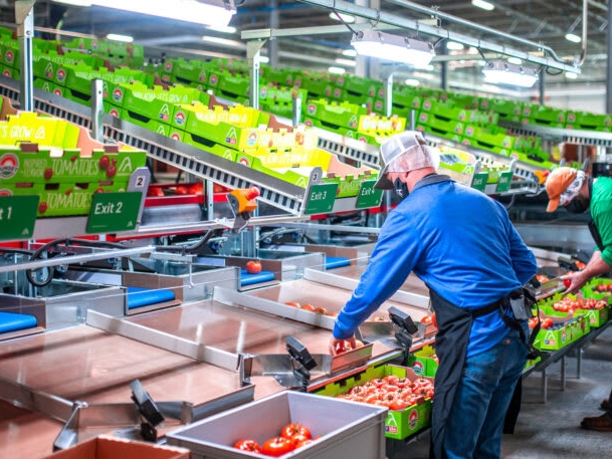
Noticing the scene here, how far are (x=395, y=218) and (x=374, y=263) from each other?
7.3 inches

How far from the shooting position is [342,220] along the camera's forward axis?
7680 millimetres

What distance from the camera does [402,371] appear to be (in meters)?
3.89

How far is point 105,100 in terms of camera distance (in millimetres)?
4899

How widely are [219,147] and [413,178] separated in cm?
174

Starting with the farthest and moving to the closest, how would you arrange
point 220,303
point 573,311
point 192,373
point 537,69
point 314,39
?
point 314,39
point 537,69
point 573,311
point 220,303
point 192,373

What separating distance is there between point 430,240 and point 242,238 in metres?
2.64

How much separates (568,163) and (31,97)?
321 inches

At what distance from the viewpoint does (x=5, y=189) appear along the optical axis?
2.59 metres

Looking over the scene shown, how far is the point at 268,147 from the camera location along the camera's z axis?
4.77 metres

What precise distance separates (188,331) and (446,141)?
5601 mm

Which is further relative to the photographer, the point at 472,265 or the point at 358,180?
the point at 358,180

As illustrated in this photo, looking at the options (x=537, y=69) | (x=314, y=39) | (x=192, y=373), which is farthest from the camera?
(x=314, y=39)

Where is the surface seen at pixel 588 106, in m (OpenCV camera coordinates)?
(12.85, -5.58, 37.30)

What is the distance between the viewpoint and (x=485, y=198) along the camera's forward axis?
10.3 ft

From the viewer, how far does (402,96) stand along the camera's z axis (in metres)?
10.1

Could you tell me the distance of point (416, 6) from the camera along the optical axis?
633 centimetres

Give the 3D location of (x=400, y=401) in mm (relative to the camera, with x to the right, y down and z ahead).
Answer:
(392, 712, 3409)

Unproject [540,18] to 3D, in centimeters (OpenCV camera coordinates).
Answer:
(606, -547, 2125)

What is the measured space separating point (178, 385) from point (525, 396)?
12.7 ft

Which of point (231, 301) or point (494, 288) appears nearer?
point (494, 288)

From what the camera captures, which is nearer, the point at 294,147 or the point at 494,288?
the point at 494,288

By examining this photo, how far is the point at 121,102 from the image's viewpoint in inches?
192
